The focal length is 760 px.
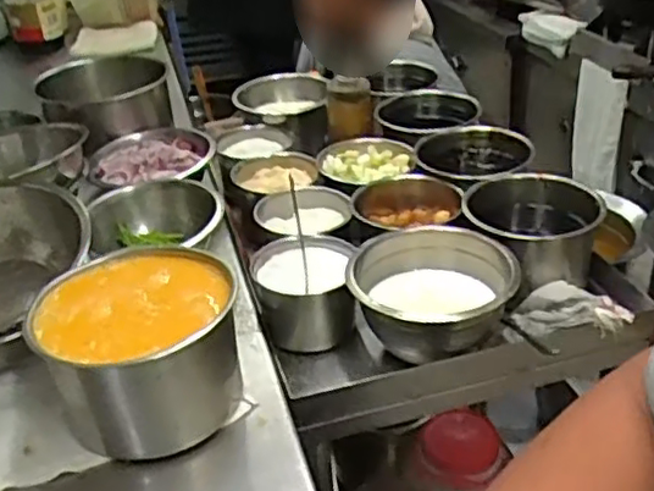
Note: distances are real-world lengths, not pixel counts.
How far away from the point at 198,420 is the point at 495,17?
1.663m

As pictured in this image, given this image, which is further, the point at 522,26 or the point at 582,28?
the point at 522,26

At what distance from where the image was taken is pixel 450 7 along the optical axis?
214.4cm

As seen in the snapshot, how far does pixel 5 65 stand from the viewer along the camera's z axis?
1690mm

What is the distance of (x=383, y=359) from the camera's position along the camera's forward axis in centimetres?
81.4

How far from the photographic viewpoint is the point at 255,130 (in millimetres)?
1163

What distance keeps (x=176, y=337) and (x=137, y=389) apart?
52 mm

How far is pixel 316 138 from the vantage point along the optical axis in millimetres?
1222

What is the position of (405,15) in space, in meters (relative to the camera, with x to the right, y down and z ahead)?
(0.171, -0.499, 1.642)

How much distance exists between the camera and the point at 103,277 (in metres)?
0.687

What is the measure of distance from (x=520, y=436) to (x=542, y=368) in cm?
80.9

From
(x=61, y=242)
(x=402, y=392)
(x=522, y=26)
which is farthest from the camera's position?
(x=522, y=26)

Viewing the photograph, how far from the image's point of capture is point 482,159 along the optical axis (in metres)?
1.057

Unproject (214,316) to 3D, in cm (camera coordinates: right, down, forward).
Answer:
(-9.4, 6.0, 63.5)

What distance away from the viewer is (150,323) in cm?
63.9

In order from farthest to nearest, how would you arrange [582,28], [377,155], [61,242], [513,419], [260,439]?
[582,28] > [513,419] > [377,155] > [61,242] > [260,439]

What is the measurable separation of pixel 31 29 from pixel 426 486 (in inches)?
50.02

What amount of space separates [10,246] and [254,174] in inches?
13.80

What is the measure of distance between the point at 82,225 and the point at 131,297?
0.543 feet

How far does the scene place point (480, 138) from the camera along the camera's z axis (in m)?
1.049

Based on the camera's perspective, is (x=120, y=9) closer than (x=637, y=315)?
No

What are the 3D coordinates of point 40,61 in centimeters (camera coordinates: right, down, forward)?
(-64.0, -41.1, 170.7)

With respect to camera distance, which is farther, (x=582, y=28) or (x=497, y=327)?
(x=582, y=28)
